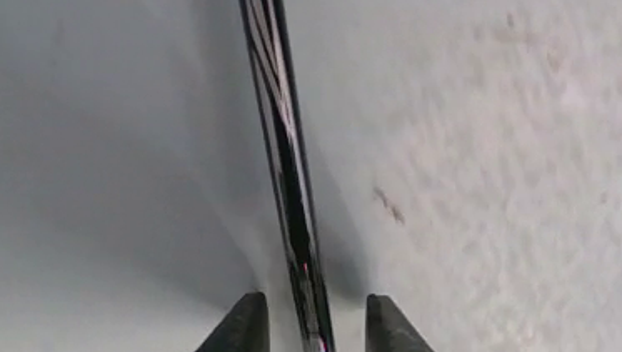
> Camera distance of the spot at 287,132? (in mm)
126 millimeters
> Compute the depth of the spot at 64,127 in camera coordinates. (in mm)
125 millimeters
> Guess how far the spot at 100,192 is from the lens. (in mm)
132 millimeters
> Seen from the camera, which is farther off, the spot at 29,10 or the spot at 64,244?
the spot at 64,244
